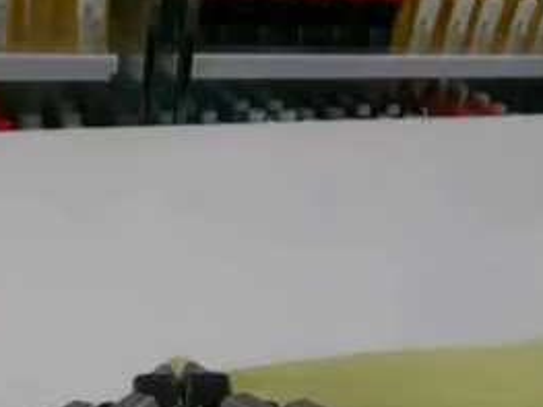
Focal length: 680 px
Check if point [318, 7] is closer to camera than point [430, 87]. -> yes
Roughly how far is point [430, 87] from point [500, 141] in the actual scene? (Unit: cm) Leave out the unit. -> 95.1
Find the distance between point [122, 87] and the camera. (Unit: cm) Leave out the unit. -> 103.2
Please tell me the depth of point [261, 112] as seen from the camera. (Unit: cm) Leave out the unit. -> 130.0
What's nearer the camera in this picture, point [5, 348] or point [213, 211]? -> point [5, 348]
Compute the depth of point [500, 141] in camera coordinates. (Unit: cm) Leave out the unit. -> 68.7
